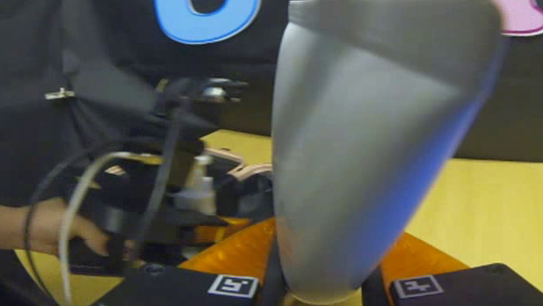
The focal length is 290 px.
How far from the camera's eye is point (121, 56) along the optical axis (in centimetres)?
63.9

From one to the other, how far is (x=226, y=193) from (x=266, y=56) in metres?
0.291

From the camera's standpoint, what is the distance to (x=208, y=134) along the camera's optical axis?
794 mm

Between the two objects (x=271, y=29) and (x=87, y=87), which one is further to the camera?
(x=87, y=87)

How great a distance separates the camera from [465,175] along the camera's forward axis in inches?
16.42

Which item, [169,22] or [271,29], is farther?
[169,22]

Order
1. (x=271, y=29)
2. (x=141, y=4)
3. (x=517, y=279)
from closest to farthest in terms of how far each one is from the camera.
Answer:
(x=517, y=279)
(x=271, y=29)
(x=141, y=4)

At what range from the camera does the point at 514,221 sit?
0.934 ft

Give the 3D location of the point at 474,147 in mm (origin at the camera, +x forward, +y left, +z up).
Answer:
(415, -364, -1)

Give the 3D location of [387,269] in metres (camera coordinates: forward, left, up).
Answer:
(0.088, -0.039, -0.050)

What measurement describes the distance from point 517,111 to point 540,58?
111 mm

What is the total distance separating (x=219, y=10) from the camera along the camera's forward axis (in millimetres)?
478

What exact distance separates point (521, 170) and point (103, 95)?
107.2cm

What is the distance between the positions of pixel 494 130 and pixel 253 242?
466 mm

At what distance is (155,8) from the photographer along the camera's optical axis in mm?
525

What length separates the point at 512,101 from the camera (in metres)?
0.316

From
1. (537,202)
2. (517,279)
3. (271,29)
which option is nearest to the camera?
(517,279)

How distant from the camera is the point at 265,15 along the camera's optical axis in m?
0.447

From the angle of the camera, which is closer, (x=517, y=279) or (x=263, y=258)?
(x=517, y=279)

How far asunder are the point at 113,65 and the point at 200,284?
783 millimetres

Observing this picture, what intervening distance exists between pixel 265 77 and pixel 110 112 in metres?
0.560

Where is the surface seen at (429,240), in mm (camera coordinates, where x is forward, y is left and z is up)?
(318, -202, -142)

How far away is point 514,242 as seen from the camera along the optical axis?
0.253 m
